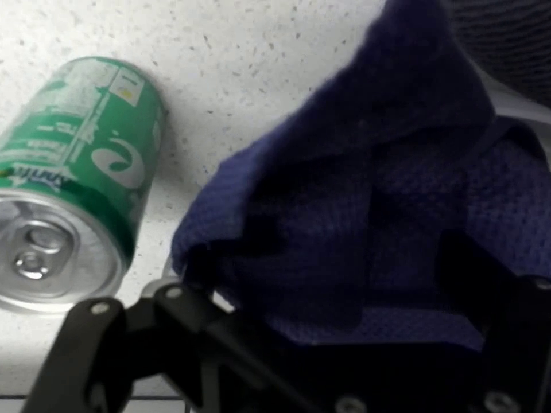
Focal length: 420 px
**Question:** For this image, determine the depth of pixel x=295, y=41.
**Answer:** 0.190m

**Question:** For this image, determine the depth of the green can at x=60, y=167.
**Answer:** 0.117m

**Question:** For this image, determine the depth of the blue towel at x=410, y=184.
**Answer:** 0.157m

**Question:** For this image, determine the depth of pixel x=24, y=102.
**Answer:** 0.197m

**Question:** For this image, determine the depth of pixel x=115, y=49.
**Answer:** 0.185m

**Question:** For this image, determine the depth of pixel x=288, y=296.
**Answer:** 0.154m

